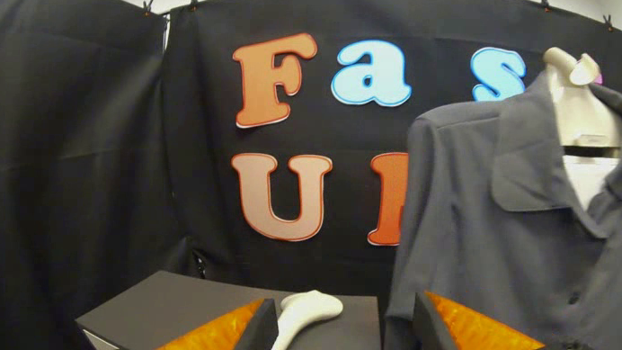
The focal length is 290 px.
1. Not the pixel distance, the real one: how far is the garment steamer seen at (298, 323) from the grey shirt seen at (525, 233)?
roughly 36.8 centimeters
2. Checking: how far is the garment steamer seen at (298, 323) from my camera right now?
Depth: 41.3 centimeters.
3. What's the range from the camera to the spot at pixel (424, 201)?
It's 29.7 centimeters away.
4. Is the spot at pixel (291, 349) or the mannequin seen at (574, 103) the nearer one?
Should be the mannequin seen at (574, 103).
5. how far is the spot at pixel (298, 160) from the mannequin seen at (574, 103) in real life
My estimate is 80.8 centimeters.
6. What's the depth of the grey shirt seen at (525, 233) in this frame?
22.7 centimeters.
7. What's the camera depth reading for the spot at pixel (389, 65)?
Maybe 84.9 centimeters.
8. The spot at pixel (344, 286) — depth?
Maybe 97.2 centimeters.
